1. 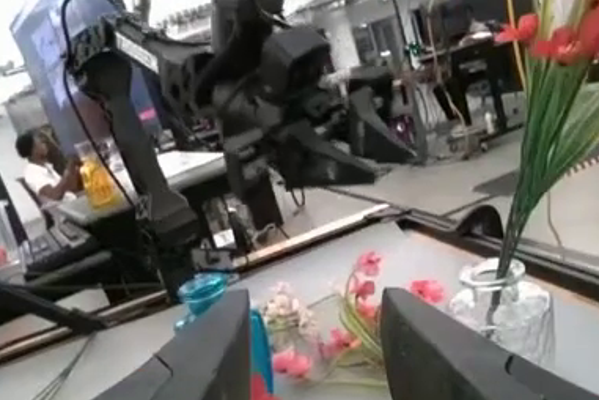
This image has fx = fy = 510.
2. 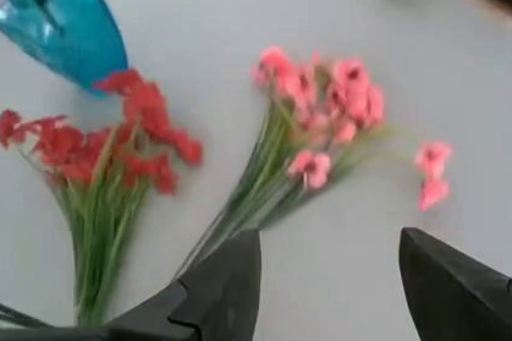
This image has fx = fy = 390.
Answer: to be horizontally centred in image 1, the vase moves left.
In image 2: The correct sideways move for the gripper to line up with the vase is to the left.
